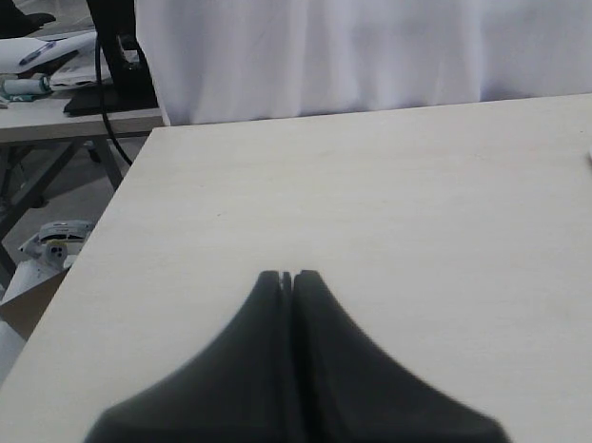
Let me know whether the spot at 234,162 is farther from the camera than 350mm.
yes
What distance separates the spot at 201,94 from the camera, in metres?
Its depth is about 0.669m.
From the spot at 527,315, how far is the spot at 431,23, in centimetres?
Roughly 41.6cm.
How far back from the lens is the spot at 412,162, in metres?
Roughly 0.548m.
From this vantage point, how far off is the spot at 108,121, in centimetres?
Looks like 75.1cm.
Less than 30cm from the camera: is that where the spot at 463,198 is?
no
